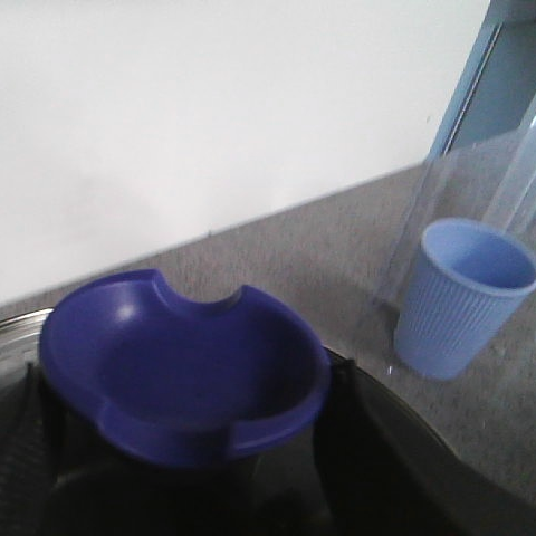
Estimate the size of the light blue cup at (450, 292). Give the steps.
True span ≈ 12.1 cm
Endpoints: (398, 353), (502, 234)
Span in pixels = √((502 - 398)² + (353 - 234)²) = 158 px
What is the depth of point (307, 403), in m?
0.105
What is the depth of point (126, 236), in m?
0.482
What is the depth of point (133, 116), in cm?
41.1
